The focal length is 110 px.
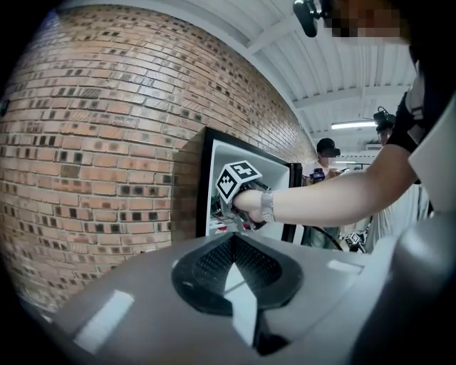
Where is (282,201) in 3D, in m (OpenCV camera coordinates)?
(0.090, 0.038, 0.177)

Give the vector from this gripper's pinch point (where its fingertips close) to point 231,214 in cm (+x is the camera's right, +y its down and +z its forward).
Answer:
(-0.7, 2.5, 13.5)

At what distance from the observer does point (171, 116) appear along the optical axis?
46.3 cm

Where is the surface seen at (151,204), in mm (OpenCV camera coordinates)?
(-376, 115, 437)

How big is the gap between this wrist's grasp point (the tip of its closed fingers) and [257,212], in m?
0.104

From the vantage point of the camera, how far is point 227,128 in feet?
2.279

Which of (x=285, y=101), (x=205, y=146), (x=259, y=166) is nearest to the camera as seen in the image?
(x=205, y=146)

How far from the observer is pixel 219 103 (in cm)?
64.0

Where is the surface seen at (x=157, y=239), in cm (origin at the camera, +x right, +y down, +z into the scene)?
(-37.6, 30.3, 44.6)

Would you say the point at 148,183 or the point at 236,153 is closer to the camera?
the point at 236,153

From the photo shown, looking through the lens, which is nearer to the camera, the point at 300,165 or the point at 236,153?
the point at 236,153

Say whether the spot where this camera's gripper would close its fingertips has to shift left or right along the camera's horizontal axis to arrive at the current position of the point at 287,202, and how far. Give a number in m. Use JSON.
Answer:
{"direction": "right", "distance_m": 0.091}

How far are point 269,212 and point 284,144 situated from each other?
138.3cm

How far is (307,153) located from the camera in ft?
7.489

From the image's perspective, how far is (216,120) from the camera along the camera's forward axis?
2.094 ft

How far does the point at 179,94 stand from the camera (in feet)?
1.547

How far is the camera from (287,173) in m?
0.438

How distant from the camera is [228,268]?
9.4 cm

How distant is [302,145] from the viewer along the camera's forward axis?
1.957 metres

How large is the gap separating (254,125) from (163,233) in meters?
1.022

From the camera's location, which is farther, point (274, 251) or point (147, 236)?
point (147, 236)

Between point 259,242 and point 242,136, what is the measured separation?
0.813m

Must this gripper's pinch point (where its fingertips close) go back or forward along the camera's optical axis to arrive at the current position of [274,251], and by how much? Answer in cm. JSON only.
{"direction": "back", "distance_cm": 4.1}

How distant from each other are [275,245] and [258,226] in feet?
0.507

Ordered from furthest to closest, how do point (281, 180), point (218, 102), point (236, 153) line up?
point (218, 102) → point (281, 180) → point (236, 153)

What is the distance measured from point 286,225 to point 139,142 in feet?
2.523

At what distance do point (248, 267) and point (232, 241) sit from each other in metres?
0.029
